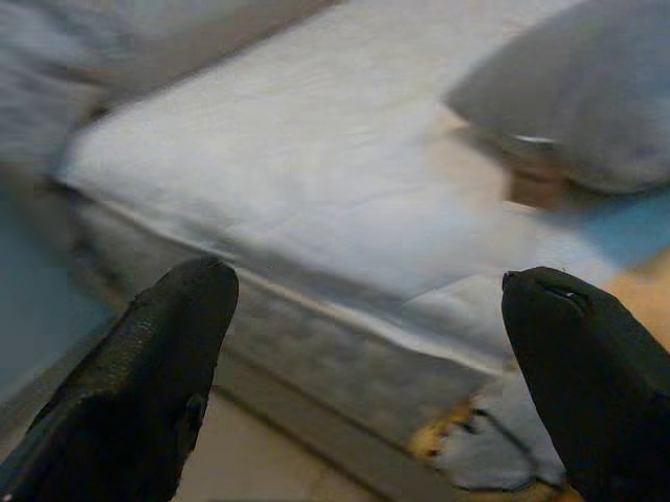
I'd like the distance from the camera to the surface at <93, 366>. Answer in a sentence.
The distance from the camera to the surface at <93, 366> is 60 mm.
What distance is the surface at <562, 319> from the camera at? Answer in a sentence.
The surface at <562, 319> sits 79 mm from the camera.
How far does the camera sit from the surface at <300, 123>? Answer in a sentence.
The surface at <300, 123> is at a depth of 650 mm.
Looking at this photo, what's the depth of the surface at <249, 283>? Answer in a sentence.
Measured from the camera, the surface at <249, 283> is 551 mm away.
What's the depth to the surface at <510, 105>? Answer in a sentence.
Along the camera's viewing axis, the surface at <510, 105> is 364 mm out.
Compute the depth of the surface at <538, 202> in camera coordinates. Answer in a sentence.
From the lens, the surface at <538, 202> is about 372 mm away.
What's the 3D distance the surface at <93, 366> to the surface at <249, 283>? Answer in a sentence.
distance from the surface at <93, 366> to the surface at <249, 283> is roughly 497 mm
